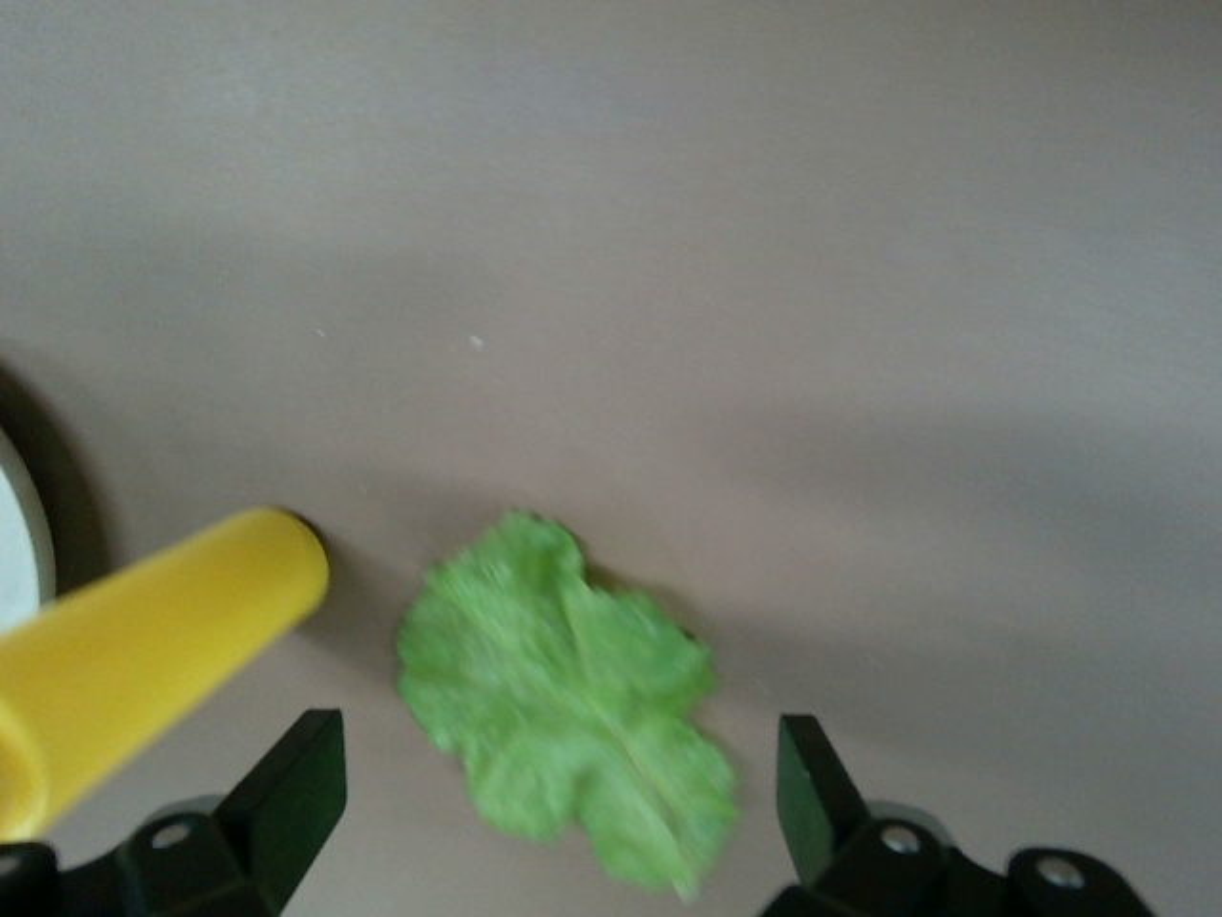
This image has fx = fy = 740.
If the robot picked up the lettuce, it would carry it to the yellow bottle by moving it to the left in the frame.
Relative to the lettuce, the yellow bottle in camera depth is closer.
